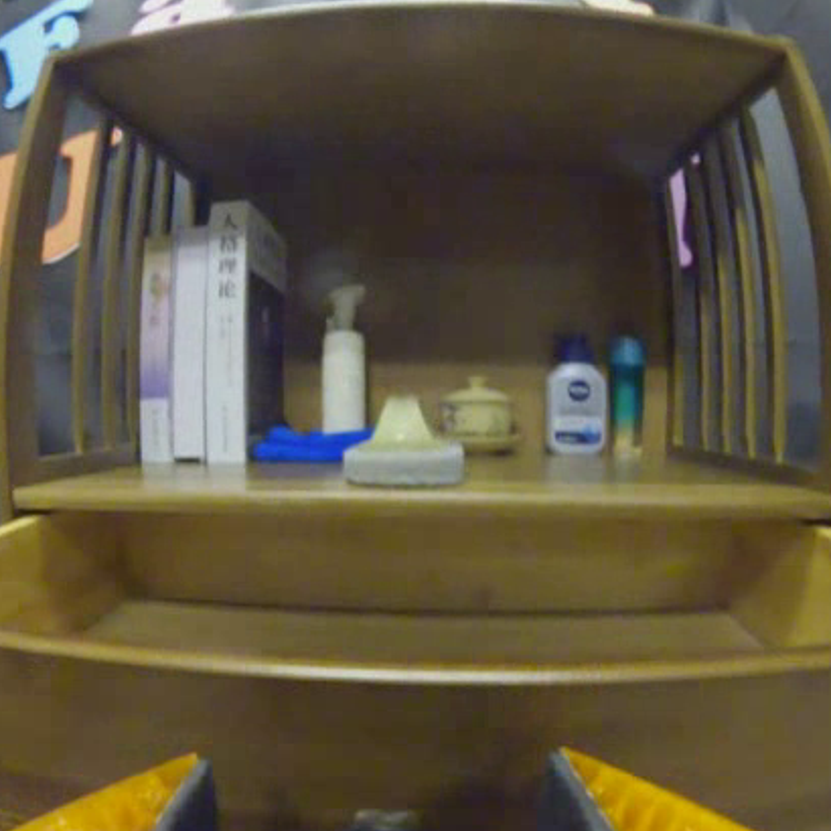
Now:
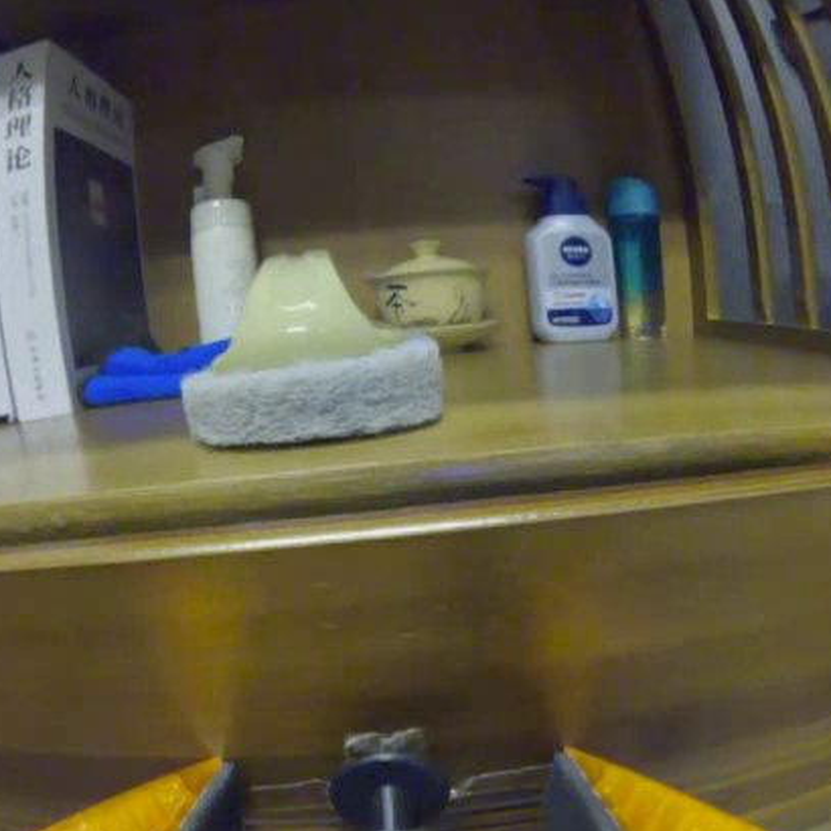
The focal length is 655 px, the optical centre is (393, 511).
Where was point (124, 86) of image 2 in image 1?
[282, 227]
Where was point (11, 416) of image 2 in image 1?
[201, 458]
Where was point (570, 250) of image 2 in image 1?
[575, 389]
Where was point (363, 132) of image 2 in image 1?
[447, 290]
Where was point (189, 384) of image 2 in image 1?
[349, 456]
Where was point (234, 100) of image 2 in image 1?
[361, 253]
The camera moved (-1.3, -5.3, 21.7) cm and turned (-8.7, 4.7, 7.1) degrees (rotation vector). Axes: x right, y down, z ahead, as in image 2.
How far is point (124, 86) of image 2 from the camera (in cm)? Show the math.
Match in image 1: (282, 227)
Lens distortion: too large to triangulate
Estimated depth: about 37.8 cm
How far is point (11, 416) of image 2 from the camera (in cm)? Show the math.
Match in image 1: (201, 458)
Lens distortion: too large to triangulate
Estimated depth: about 31.8 cm
